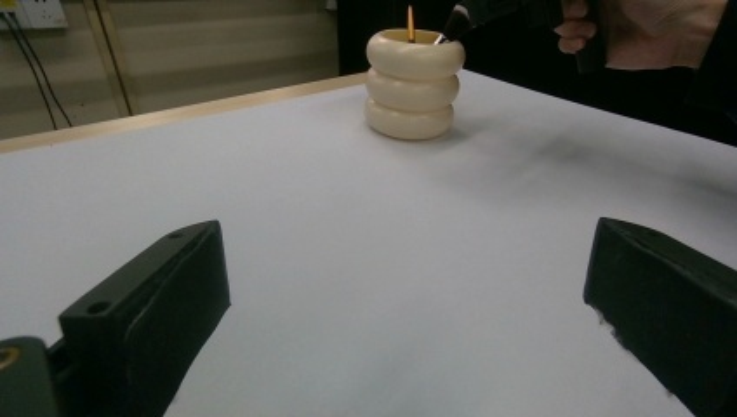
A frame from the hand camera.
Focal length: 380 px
In this photo, of the spot at x=164, y=181 and the spot at x=645, y=176, the one closer to the camera is the spot at x=164, y=181.
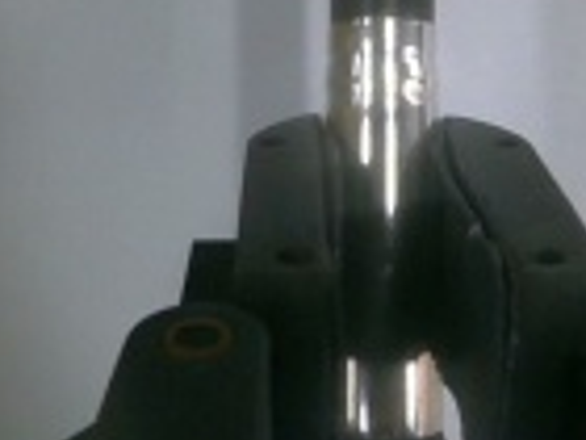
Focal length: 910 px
In this photo, of the spot at x=60, y=127 and the spot at x=533, y=366, the one closer to the camera is the spot at x=533, y=366.
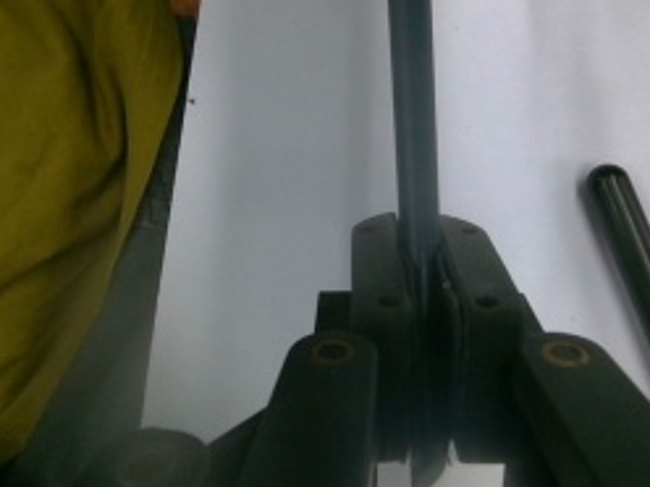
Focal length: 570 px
In this photo, of the spot at x=82, y=129 and the spot at x=473, y=79, the one closer to the camera is the spot at x=473, y=79.
